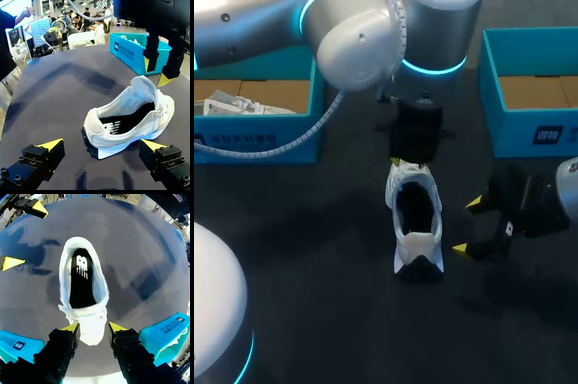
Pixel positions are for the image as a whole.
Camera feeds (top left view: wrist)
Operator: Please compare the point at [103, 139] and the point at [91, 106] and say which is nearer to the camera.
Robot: point at [103, 139]
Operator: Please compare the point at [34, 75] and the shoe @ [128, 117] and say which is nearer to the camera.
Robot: shoe @ [128, 117]
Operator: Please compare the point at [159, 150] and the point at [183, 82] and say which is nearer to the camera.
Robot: point at [159, 150]
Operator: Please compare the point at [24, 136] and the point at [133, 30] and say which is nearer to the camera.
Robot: point at [24, 136]
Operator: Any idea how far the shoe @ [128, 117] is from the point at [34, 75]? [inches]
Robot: 22
